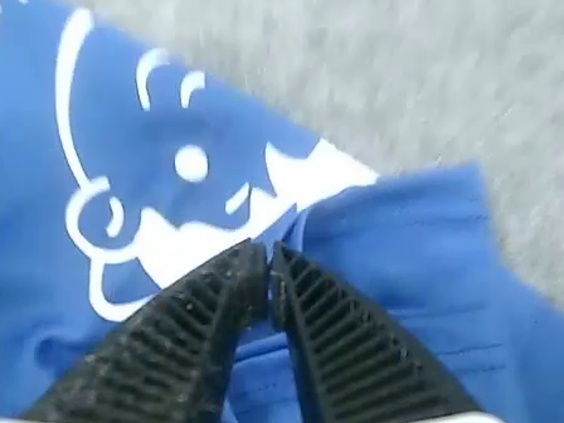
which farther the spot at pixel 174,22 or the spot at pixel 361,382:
The spot at pixel 174,22
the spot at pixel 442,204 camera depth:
17.4 cm
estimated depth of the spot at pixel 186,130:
18.6 cm
